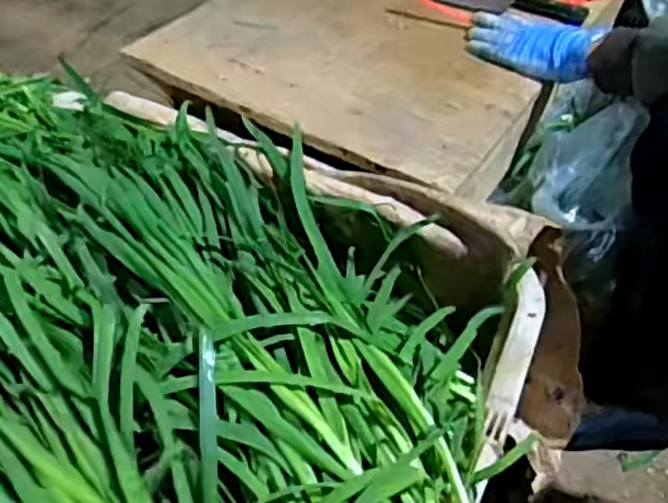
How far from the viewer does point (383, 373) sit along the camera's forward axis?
0.45 m

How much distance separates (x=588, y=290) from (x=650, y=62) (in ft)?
0.81

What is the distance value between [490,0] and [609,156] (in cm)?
34.0

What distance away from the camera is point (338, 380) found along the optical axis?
431mm

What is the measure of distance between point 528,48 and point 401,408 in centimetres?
57.0

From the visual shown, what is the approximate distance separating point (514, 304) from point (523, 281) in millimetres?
21

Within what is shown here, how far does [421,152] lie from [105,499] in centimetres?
48.8

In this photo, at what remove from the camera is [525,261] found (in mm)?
612

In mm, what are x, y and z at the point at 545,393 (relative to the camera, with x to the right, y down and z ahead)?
(248, 166, 833)

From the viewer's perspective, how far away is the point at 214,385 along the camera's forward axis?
415mm

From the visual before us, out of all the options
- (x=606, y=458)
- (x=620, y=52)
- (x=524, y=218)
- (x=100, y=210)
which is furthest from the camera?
(x=606, y=458)

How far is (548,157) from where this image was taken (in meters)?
0.78

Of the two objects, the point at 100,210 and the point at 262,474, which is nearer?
the point at 262,474

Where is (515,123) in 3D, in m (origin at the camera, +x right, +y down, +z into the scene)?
(0.207, -0.146, 0.817)

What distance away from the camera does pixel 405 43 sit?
88.8 centimetres

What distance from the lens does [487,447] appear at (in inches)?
19.85

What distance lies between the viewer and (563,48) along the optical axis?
820 millimetres

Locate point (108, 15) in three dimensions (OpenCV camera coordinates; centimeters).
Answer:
(-50.5, -52.6, 156.9)

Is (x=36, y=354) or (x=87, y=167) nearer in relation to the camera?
(x=36, y=354)

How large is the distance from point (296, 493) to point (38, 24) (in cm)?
145.3

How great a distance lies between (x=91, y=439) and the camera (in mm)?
425

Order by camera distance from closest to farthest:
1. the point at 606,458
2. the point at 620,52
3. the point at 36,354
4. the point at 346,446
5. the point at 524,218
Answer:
the point at 346,446 → the point at 36,354 → the point at 524,218 → the point at 620,52 → the point at 606,458

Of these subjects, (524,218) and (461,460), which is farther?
(524,218)
